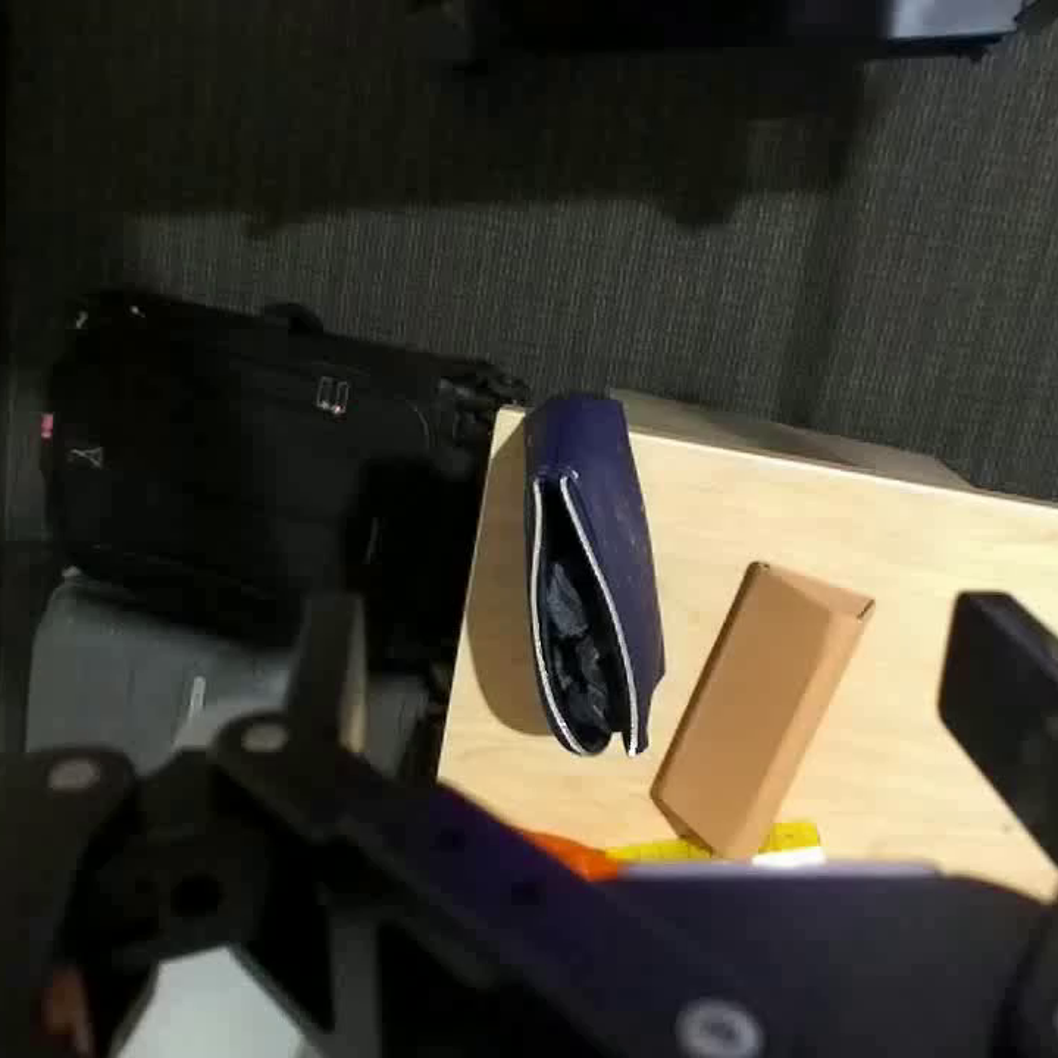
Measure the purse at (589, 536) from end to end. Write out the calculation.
Actual size ≈ 18.9 cm
Endpoints: (579, 396), (604, 746)
Size in the image = √((604 − 579)² + (746 − 396)²) = 351 px
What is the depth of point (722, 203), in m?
1.283
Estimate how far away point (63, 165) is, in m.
1.411
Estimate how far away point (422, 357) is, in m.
1.335
